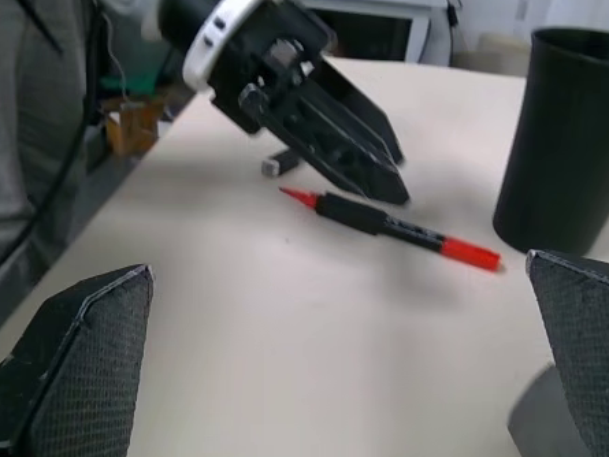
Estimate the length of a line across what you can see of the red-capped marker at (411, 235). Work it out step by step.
True size ≈ 14.7 cm
Edges: (280, 189), (500, 266)
Apparent size = √((500 - 280)² + (266 - 189)²) = 233 px
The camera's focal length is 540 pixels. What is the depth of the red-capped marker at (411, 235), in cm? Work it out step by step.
Distance from the camera = focal length · true size / apparent size = 540 · 14.7 / 233 = 34.1 cm
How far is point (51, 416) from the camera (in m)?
0.06
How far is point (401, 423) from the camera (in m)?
0.22
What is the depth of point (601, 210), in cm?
31.1
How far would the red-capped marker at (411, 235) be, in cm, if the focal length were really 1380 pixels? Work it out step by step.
Distance from the camera = focal length · true size / apparent size = 1380 · 14.7 / 233 = 87.1 cm
